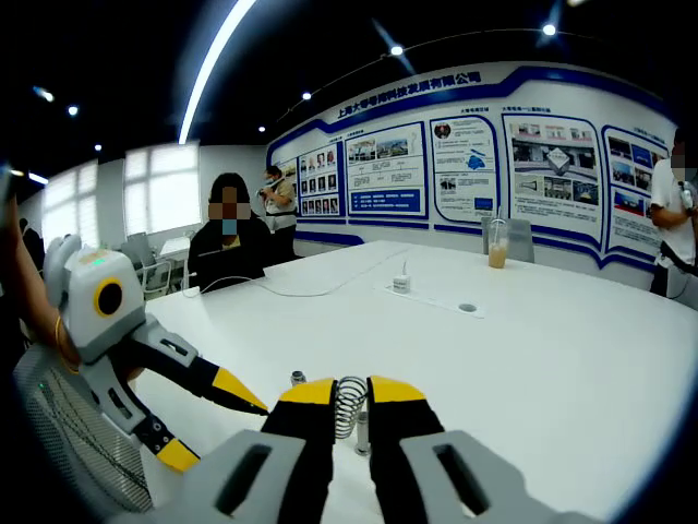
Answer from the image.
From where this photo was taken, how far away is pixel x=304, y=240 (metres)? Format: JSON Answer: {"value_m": 4.041}
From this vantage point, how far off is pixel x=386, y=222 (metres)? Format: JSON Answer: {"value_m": 2.685}
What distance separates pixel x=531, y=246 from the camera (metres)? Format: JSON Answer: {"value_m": 1.275}
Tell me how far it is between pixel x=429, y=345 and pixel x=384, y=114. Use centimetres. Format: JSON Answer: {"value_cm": 275.6}
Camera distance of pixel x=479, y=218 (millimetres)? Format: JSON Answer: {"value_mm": 1894}
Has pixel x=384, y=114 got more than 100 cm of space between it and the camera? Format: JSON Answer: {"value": true}
